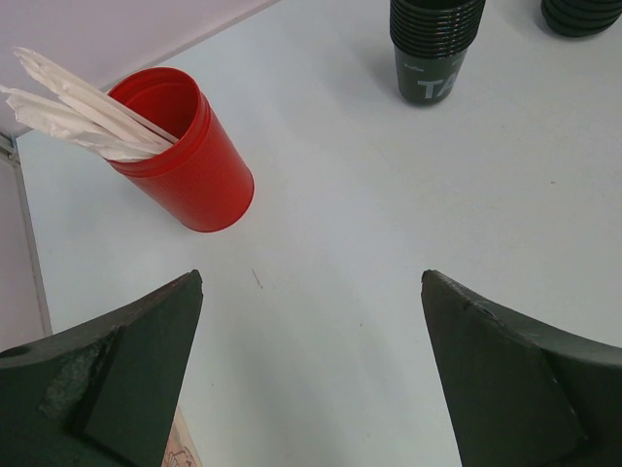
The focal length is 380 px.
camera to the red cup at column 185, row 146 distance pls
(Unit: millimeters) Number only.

324

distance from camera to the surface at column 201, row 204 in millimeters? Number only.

397

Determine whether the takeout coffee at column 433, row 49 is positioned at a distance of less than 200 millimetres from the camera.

No

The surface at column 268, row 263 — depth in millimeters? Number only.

431

